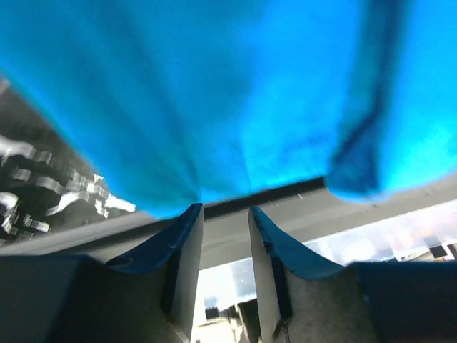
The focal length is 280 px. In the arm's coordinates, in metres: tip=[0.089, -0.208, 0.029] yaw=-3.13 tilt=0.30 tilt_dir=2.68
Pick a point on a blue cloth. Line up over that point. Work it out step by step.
Blue cloth: pixel (194, 100)
Going straight down, the gripper lands at: (223, 201)
Offset right in the picture ≈ -0.009 m
Offset up in the picture ≈ 0.072 m
Picture right, in the arm's axes = (cos(yaw), sin(yaw)) = (cos(-3.13), sin(-3.13)) = (-1.000, -0.012)
Picture up, in the arm's axes = (-sin(yaw), cos(yaw)) = (0.012, -1.000)
Move = offset right × picture right + offset up × picture up = -0.009 × (-1.000, -0.012) + 0.072 × (0.012, -1.000) = (0.010, -0.072) m
Target = tip + move = (0.089, -0.208) + (0.010, -0.072) = (0.099, -0.280) m
Length of the move = √(0.010² + (-0.072)²) = 0.073 m
Already lined up (within 0.02 m)? 0.073 ≥ 0.02, so no
